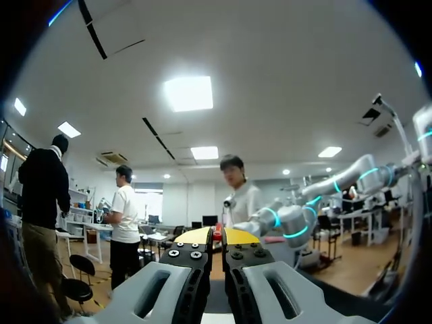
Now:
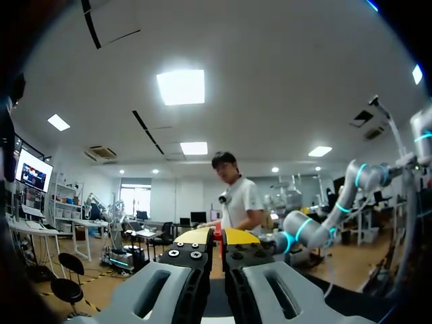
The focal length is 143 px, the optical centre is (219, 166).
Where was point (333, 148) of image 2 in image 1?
[343, 149]
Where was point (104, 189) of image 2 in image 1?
[116, 194]
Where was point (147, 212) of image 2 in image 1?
[159, 216]
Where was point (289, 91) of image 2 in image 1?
[296, 93]
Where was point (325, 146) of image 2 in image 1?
[335, 147]
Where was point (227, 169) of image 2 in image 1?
[235, 172]
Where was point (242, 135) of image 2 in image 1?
[252, 138]
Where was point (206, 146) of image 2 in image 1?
[217, 150]
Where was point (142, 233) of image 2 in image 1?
[153, 237]
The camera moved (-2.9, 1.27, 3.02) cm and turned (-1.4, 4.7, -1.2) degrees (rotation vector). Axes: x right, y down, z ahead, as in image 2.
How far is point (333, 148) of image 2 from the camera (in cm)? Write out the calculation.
Match in image 1: (343, 149)
Lens distortion: too large to triangulate
Depth ≈ 357.8 cm
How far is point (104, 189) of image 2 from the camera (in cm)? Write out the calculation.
Match in image 1: (116, 194)
Lens distortion: too large to triangulate
Depth ≈ 417.7 cm
